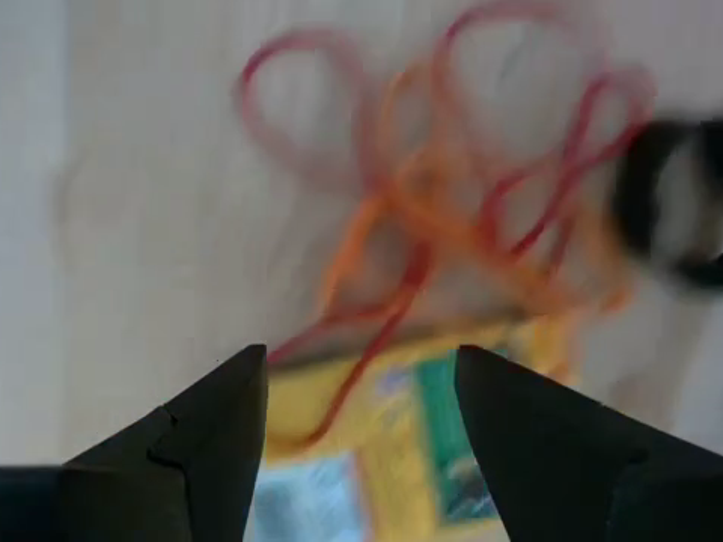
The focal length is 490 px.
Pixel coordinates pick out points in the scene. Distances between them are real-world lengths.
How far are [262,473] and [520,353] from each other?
0.284ft

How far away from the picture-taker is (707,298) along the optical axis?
6.15 inches

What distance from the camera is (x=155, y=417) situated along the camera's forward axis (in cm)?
6.8

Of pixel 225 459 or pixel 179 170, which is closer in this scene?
pixel 225 459

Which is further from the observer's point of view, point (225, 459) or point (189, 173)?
point (189, 173)

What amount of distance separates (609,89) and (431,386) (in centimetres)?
9.5

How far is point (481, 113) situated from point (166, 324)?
110 millimetres

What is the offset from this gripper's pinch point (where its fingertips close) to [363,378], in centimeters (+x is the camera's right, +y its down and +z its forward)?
(0.0, 1.1, 3.4)

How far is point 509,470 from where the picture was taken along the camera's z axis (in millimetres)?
85

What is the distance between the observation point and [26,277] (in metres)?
0.14

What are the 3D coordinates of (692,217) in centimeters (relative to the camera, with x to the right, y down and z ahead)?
(9.4, -1.5, 14.7)

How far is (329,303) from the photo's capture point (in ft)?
0.48

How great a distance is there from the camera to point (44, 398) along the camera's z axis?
0.15 metres

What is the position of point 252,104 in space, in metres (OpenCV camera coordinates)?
(-0.030, -0.045, 0.130)

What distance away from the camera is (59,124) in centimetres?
12.8

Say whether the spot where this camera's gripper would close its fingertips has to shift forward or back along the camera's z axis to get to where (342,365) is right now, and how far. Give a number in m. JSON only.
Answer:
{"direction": "forward", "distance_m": 0.033}

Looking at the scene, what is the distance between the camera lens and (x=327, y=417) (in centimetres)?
14.6

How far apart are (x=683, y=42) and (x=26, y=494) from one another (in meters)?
0.17

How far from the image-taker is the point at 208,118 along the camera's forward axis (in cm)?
13.0

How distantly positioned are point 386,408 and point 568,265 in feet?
0.22

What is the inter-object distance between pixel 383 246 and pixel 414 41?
55 mm

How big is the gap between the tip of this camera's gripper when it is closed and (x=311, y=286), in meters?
0.04

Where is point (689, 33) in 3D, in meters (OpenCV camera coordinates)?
(0.085, -0.062, 0.135)

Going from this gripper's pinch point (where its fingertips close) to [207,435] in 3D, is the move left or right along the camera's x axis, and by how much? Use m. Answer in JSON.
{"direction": "left", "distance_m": 0.021}

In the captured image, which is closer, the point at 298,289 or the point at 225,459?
the point at 225,459
